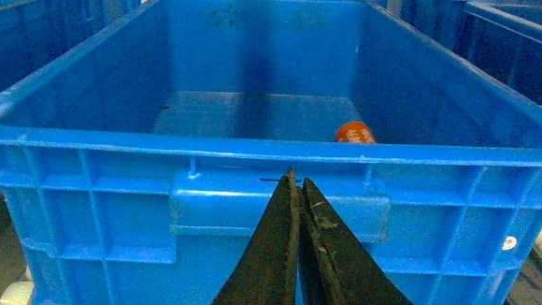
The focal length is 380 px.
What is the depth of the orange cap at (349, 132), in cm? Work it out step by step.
Physical span: about 3.8 cm
Endpoints: (336, 132), (371, 132)
Apparent span = 371 - 336 = 35 px
Depth = focal length * physical span / apparent span = 380 * 3.8 / 35 = 41.3 cm
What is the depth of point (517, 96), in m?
0.237
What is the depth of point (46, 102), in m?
0.240
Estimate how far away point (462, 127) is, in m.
0.285
